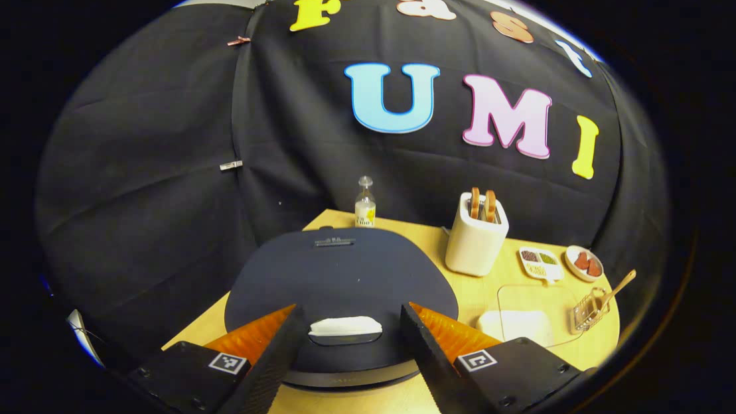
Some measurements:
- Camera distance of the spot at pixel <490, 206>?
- 452mm
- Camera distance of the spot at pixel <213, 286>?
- 683mm
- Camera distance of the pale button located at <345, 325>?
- 130mm
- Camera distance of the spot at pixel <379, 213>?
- 803mm
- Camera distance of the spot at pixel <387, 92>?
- 639mm
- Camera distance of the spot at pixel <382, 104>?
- 659mm
